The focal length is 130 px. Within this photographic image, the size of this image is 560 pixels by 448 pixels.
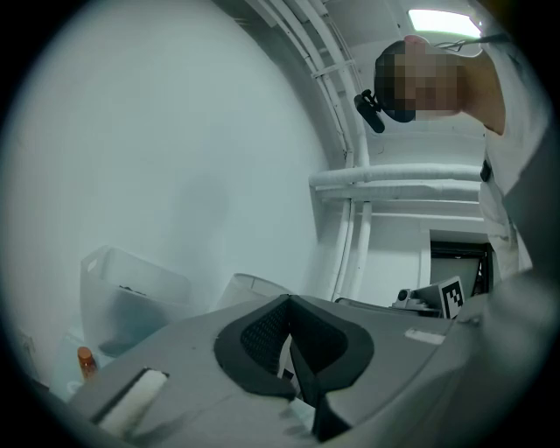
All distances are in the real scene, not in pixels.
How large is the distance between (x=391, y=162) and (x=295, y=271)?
158.8cm

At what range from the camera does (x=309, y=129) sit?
1.236m

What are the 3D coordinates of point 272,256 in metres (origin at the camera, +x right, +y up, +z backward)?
(-0.062, -0.225, -0.892)

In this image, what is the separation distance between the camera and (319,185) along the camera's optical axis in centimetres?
125.0

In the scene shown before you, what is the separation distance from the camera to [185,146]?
44.1cm

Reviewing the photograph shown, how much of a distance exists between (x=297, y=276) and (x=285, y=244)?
378 mm

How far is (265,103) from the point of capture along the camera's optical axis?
0.756 meters

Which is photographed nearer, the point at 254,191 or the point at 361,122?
the point at 254,191

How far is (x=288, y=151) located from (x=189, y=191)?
794 mm

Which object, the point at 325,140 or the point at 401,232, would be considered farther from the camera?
the point at 325,140

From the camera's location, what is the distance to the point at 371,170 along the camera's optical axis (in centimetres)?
88.5

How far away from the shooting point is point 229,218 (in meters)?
0.640

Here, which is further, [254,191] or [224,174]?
[254,191]

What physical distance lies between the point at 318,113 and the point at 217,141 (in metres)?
1.622

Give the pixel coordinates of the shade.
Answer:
(255, 288)

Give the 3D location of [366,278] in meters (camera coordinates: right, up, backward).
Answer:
(0.759, -0.490, -1.019)

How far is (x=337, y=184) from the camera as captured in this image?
1.134m

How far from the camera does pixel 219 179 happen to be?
1.915 feet
